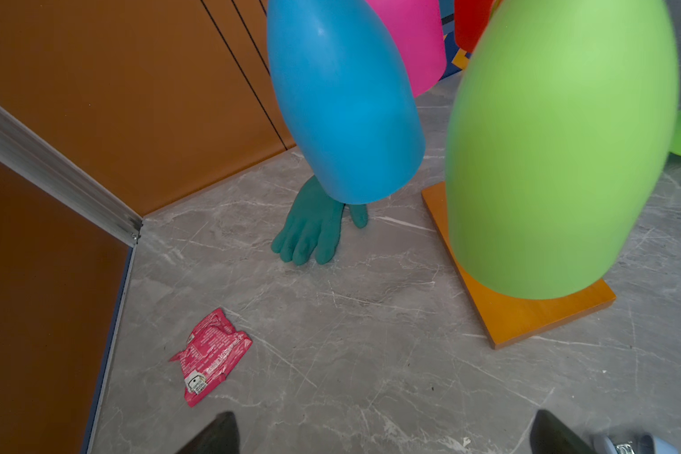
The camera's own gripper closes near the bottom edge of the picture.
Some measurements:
What's the forward offset of the teal glove at (314, 220) from the fingertips along the tool axis (inches)? Round it. Reply in plain English.
Answer:
The teal glove at (314, 220): 14 inches.
Looking at this frame, how far are the fingertips from the pink packet at (216, 348) (inches)? Round it. Reply in plain English.
Answer:
About 13 inches.
left/right distance from the fingertips to the teal glove at (314, 220)
Give it in inches. Round it. Reply in plain English.
Answer:
4 inches to the left, approximately.
